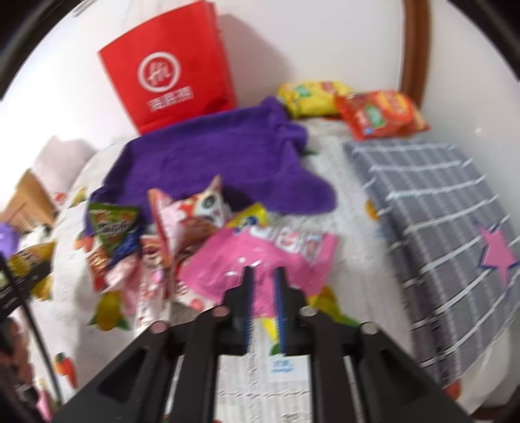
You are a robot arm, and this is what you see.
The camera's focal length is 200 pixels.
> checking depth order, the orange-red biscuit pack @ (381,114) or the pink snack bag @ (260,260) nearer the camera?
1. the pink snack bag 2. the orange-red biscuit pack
1
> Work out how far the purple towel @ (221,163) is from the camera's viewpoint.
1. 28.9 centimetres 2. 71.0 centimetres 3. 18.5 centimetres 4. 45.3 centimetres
1
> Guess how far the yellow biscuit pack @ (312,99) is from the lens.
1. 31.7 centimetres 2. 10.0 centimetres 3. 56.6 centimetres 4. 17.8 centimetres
1
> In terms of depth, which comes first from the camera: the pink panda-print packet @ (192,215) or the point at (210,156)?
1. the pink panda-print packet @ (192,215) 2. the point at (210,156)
1
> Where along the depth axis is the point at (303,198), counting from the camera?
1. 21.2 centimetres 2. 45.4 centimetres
1
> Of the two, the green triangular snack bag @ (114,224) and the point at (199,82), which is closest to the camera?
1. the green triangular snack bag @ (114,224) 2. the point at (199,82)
1
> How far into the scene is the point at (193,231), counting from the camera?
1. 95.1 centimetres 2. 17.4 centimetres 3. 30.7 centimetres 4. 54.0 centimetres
2
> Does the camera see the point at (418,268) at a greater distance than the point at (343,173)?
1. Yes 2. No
2
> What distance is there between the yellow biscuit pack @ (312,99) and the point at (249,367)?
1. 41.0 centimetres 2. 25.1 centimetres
1
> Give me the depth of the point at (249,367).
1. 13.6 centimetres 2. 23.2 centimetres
1
